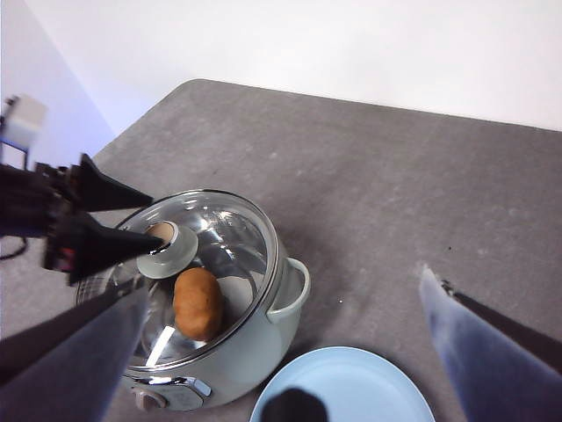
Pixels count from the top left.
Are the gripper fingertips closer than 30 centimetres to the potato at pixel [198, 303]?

No.

